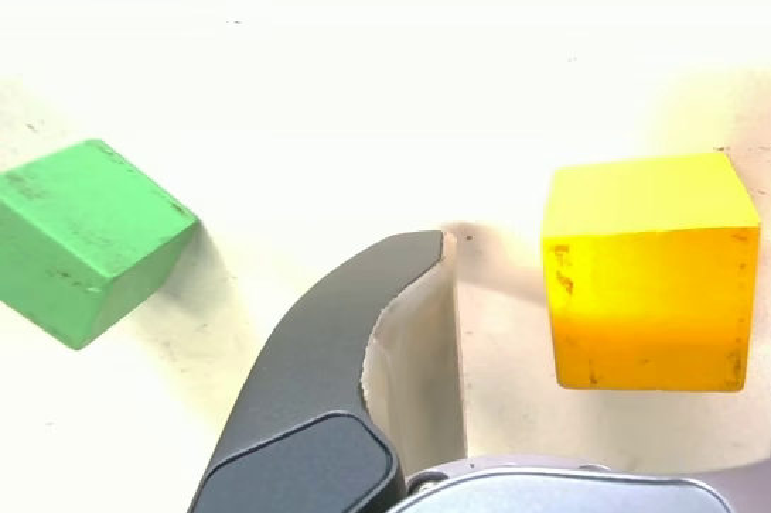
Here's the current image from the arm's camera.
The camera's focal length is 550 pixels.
With the yellow cube at [652, 239] as the goal, is the required motion of the green cube at [92, 235] to the left or to the right in the image? right
If the gripper fingers can only open to 2.4 inches, is the yellow cube at [652, 239] narrow enough to fit between them? True or false? true
